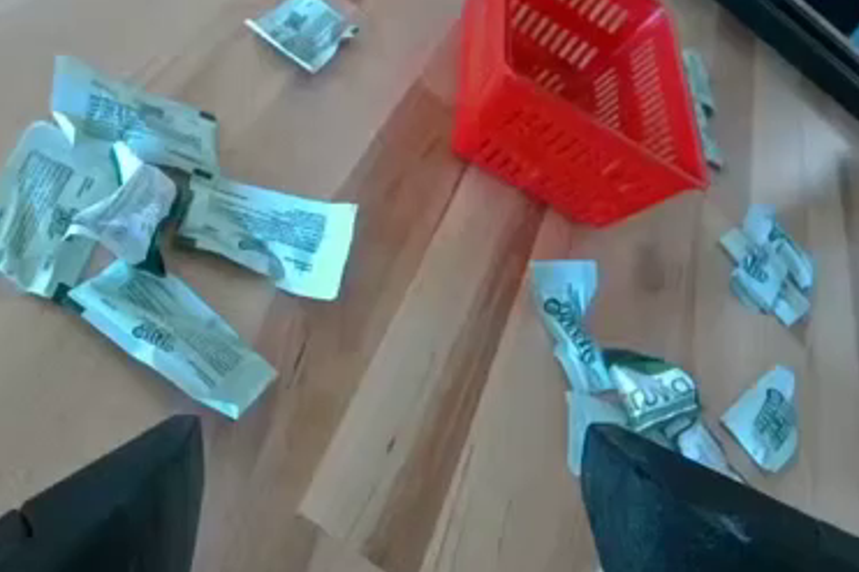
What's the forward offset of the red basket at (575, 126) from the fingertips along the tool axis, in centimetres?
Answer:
Roughly 23 cm ahead of the tips.
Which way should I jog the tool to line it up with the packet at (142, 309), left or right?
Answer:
Looks like left.
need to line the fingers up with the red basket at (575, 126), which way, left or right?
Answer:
Easy: right.
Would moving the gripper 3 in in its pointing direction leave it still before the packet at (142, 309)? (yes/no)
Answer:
Yes
